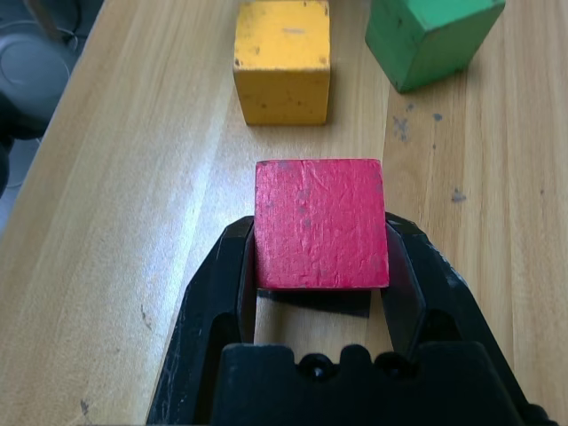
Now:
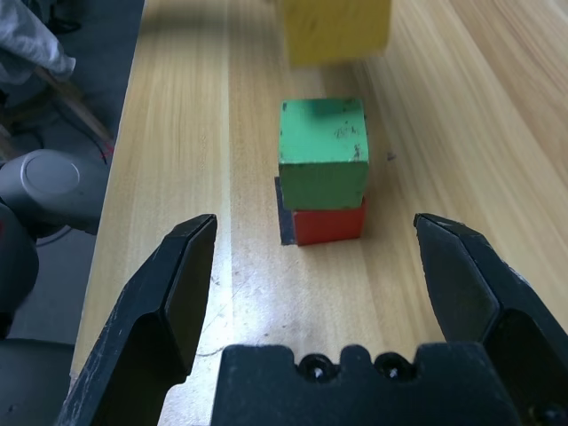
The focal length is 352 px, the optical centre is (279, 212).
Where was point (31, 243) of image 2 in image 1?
[3, 149]
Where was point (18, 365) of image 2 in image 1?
out of view
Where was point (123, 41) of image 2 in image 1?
out of view
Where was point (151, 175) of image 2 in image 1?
[106, 128]
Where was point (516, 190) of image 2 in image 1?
out of view
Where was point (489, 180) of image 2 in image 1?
out of view
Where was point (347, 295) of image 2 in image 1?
hidden
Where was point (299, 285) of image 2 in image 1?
hidden
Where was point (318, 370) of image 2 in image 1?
on the gripper
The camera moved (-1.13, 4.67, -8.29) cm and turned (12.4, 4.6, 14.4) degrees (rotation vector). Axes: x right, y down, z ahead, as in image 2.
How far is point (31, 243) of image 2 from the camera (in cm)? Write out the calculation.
In image 1: (3, 149)
Lens distortion: small
With the camera's turn undone = (3, 149) rotated by (-12.4, -4.6, -14.4) degrees = (-45, 303)
Disparity in x = -45 - 31 = -76 px
Pixels from centre = -45 - 279 = -324 px
Depth = (focal length * move right - pixels from centre * move ahead) / disparity = (352 * (-1.13) - (-324) * (-8.29)) / (-76) = (-397.76 - 2685.96) / (-76) = -3083.72 / (-76) = 40.6 cm
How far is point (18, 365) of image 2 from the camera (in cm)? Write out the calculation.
In image 1: out of view, so can't triangulate
Depth by eye ~ 31.9 cm
